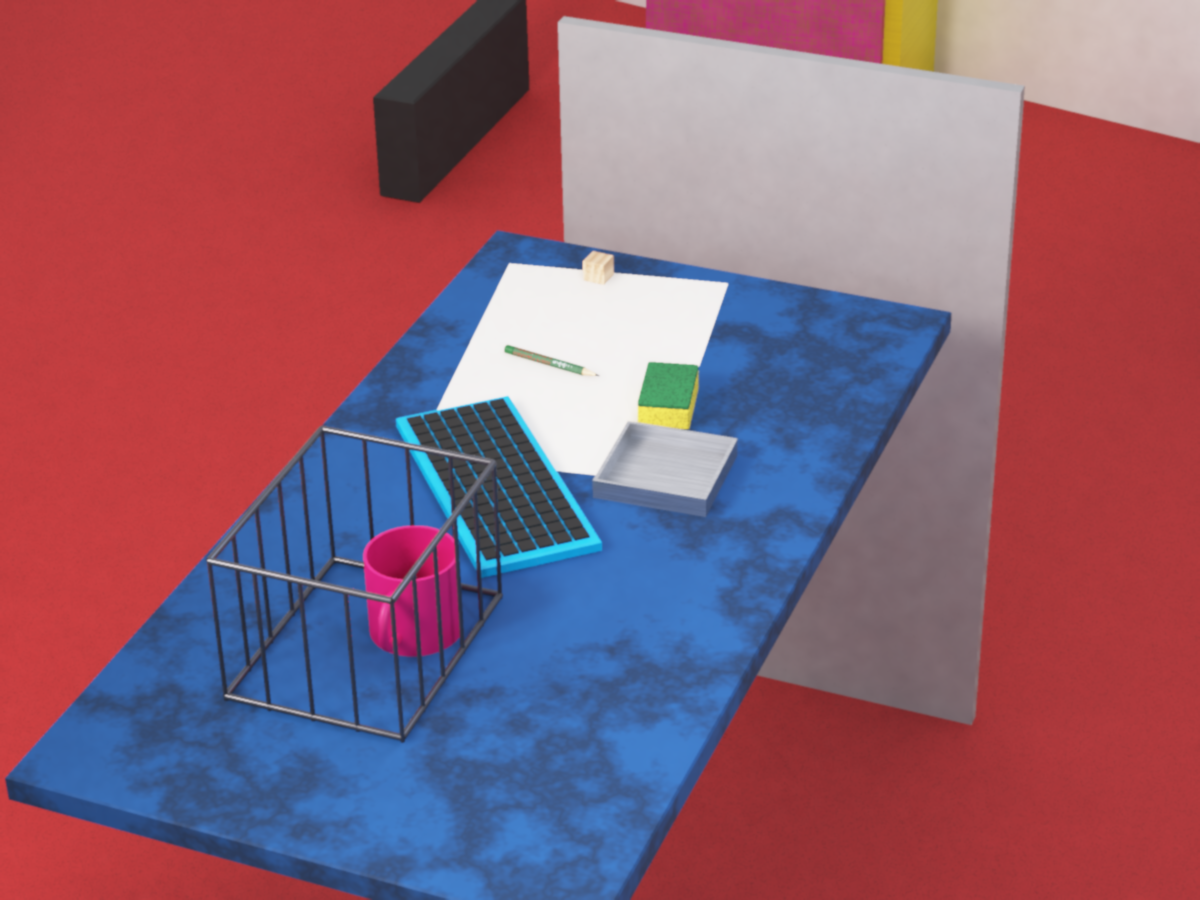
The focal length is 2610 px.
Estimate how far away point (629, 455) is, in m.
2.798
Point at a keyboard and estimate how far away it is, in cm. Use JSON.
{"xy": [523, 485], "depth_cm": 272.9}
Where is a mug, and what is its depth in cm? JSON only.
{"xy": [387, 574], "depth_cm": 256.0}
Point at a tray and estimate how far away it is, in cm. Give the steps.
Position in the image: (665, 468)
Edge pixels: (606, 457), (725, 478)
Size in pixels = √((725 − 606)² + (478 − 457)²) = 121 px
Actual size ≈ 13.4 cm
Depth = focal length × actual size ÷ size in pixels = 2610 × 13.4 ÷ 121 = 289.0 cm
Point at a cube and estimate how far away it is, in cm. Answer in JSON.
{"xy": [598, 268], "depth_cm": 310.2}
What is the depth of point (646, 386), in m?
2.859
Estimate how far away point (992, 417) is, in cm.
338.1
